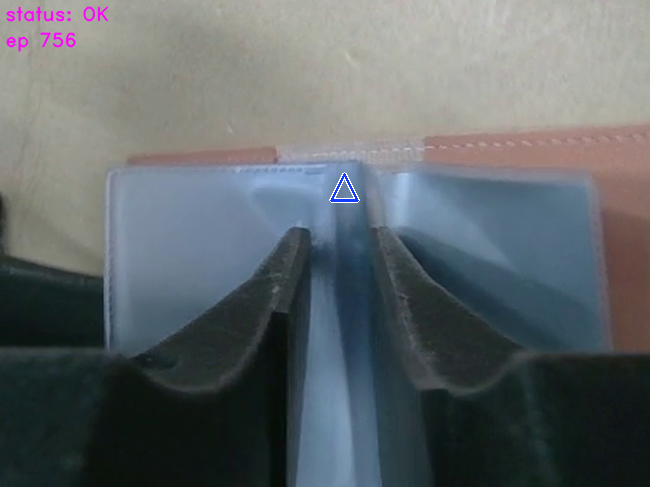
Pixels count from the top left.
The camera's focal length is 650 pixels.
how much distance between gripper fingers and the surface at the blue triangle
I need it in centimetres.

1.3 cm

